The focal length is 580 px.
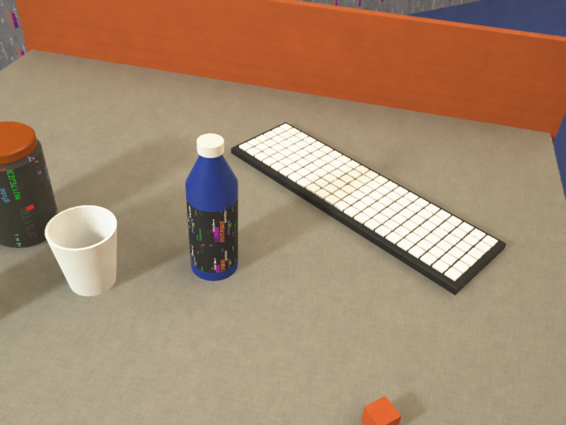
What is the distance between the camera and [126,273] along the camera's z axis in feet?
2.435

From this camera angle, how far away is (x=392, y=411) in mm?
578

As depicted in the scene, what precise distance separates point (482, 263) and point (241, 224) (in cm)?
33.6

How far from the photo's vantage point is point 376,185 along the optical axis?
2.917 ft

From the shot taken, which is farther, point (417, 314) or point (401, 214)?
point (401, 214)

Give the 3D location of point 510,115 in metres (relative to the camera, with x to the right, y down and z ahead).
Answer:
(0.423, -0.181, 1.073)

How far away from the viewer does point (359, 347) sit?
67.0 cm

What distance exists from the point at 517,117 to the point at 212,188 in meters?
0.681

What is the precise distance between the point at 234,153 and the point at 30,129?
13.11 inches

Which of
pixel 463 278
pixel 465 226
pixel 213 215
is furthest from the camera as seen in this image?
pixel 465 226

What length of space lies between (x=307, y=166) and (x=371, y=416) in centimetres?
44.6

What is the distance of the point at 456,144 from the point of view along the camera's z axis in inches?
40.48

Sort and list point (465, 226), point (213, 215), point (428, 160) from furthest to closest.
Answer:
1. point (428, 160)
2. point (465, 226)
3. point (213, 215)

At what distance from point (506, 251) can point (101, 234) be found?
21.68 inches

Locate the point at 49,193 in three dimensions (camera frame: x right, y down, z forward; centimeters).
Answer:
(-30.6, -2.5, 75.9)

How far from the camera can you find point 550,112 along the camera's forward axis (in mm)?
1052

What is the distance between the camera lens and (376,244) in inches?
31.66

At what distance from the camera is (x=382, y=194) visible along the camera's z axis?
34.48 inches

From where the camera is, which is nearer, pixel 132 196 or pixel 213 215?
pixel 213 215

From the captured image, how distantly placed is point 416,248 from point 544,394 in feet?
0.776

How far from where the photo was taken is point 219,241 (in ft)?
2.292

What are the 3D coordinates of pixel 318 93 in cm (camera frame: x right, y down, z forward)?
(7.1, -23.4, 114.1)

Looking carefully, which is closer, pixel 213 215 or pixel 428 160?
pixel 213 215
